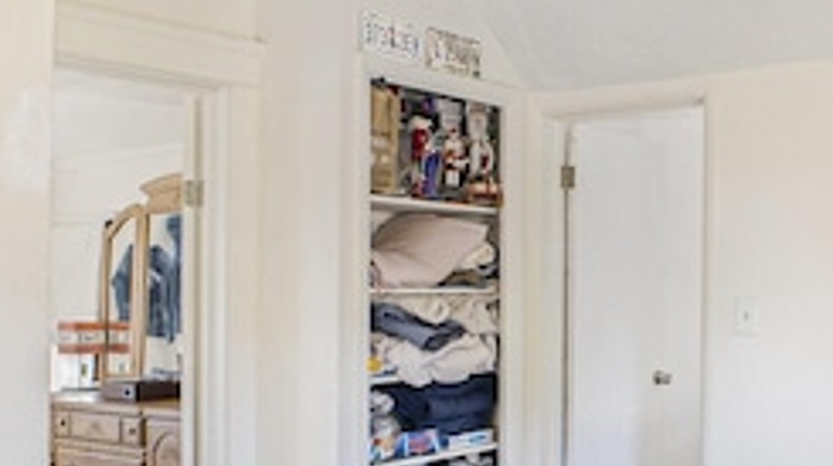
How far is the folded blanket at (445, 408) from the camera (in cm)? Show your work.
Opposite edges: (378, 390), (496, 377)
Actual size ≈ 40.5 cm
Apparent size = sqrt((496 - 378)^2 + (390 - 377)^2) = 119 px
Focal length ≈ 1130 px
Distance = focal length * actual size / apparent size = 1130 * 40.5 / 119 = 384.6 cm
